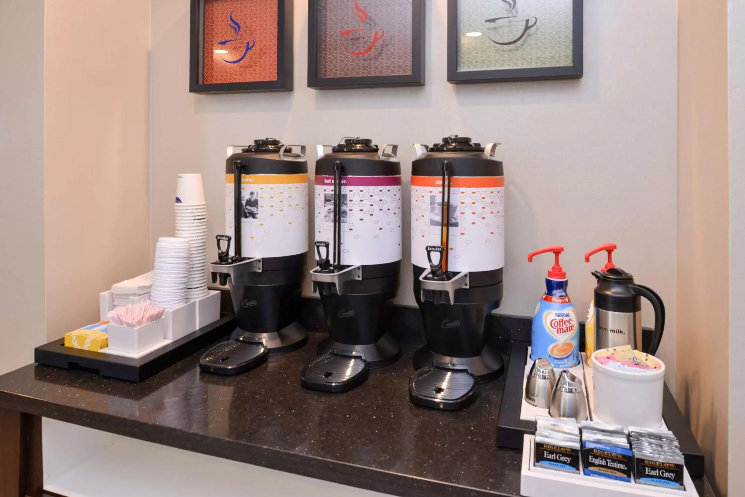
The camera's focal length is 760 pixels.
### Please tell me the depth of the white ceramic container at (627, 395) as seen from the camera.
That's 1442 millimetres.

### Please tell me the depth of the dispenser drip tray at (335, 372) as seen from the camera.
That's 1772 millimetres.

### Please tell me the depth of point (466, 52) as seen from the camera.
That's 1954 millimetres.

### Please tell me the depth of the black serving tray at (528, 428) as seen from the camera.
That's 1461 millimetres.

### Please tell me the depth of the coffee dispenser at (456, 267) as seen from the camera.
That's 1719 millimetres.

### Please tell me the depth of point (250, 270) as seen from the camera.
That's 1896 millimetres.

